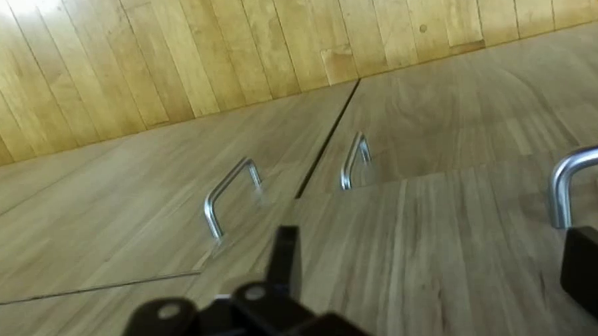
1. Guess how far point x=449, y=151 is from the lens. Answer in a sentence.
The camera is 412 mm from point x=449, y=151.
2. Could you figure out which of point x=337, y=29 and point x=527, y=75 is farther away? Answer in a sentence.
My answer is point x=337, y=29.
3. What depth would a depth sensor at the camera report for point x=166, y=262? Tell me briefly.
362 mm from the camera.
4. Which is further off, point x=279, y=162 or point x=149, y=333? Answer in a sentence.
Point x=279, y=162 sits farther back.
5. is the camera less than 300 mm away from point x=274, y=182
No.
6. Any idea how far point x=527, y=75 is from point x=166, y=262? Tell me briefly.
455 mm or so.
